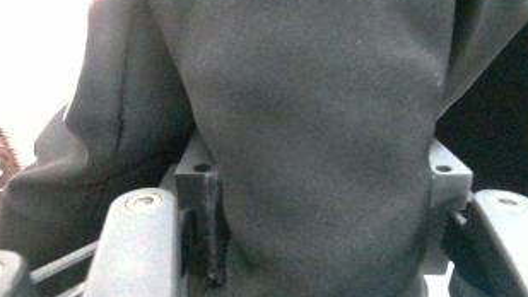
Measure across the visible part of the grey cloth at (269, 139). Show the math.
Actual size ≈ 8.9 cm
Endpoints: (85, 68), (428, 200)
Size in the image = √((428 - 85)² + (200 - 68)²) = 368 px
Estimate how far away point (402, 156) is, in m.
0.079
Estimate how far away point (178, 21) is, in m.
0.082
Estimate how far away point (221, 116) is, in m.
0.079
